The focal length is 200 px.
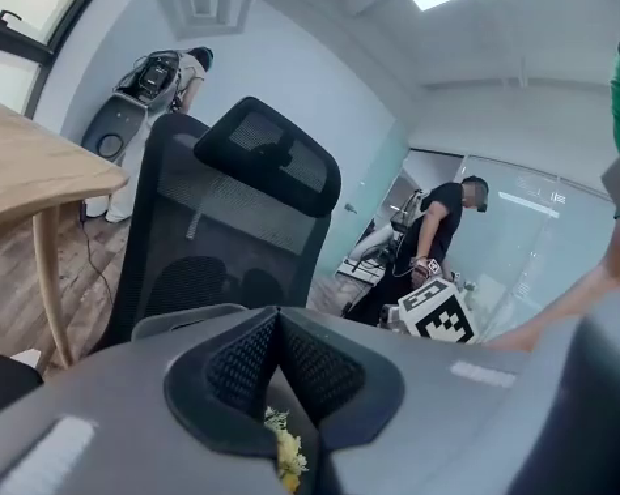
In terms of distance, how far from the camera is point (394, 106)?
2308 millimetres

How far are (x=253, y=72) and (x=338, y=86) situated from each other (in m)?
1.00

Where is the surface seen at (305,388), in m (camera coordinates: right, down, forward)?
(0.000, 0.067, 0.087)

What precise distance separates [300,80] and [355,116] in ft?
2.66

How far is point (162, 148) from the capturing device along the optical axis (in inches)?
10.55

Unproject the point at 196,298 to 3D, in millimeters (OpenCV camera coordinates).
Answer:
(-210, 104, 339)

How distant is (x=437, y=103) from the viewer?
2.35m

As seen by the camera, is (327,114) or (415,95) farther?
(415,95)

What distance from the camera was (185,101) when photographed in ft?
2.97

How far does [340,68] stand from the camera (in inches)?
69.54

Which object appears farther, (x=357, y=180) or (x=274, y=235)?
(x=357, y=180)

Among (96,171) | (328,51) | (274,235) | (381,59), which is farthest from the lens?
(381,59)

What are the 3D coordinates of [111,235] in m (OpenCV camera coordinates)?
(-1.268, -0.025, 0.903)

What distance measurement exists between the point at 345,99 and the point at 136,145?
221.3 cm

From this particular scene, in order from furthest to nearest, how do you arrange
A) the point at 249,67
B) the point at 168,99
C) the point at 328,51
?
the point at 328,51
the point at 249,67
the point at 168,99

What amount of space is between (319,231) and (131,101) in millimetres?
1166

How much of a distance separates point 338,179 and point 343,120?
208.5cm

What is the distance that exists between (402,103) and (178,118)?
10.444 feet

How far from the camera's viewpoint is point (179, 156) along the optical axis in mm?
295

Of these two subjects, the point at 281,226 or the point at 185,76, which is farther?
the point at 185,76

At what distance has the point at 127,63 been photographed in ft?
1.93

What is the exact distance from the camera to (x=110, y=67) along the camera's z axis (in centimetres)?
48.2

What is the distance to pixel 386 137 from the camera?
8.005 feet
